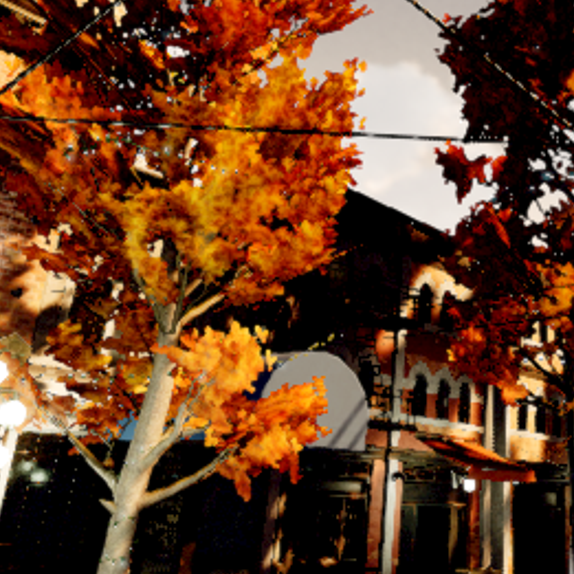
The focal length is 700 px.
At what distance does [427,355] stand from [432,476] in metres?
3.19

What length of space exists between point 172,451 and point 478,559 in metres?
10.1

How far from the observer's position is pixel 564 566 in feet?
69.2

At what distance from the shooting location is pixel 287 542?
15615 millimetres

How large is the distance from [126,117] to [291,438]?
192 inches

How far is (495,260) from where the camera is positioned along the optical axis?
15.0 meters

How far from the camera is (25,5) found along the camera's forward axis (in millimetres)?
11796

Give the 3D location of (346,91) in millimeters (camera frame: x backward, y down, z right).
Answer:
(-8836, -2501, 800)

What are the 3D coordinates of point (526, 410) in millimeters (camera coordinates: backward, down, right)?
(-20930, 3792, 7458)

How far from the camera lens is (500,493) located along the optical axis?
19.4 metres

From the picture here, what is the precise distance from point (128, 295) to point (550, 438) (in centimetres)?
1694

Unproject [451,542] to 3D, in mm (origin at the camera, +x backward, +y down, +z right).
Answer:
(-18855, 6819, 4546)

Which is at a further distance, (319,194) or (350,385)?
(350,385)

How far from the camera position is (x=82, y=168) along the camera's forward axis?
829 cm

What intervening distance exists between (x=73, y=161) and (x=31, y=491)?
5550 mm

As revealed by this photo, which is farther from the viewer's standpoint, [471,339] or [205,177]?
[471,339]

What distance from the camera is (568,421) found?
1453 cm

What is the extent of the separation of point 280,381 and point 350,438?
4.85 ft

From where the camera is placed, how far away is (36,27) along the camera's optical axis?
1203 centimetres

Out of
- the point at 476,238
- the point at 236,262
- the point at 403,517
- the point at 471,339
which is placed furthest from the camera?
the point at 403,517

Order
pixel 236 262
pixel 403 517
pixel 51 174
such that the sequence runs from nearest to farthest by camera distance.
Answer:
pixel 51 174 < pixel 236 262 < pixel 403 517

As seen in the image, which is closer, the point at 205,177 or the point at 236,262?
the point at 205,177

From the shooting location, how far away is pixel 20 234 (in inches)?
452
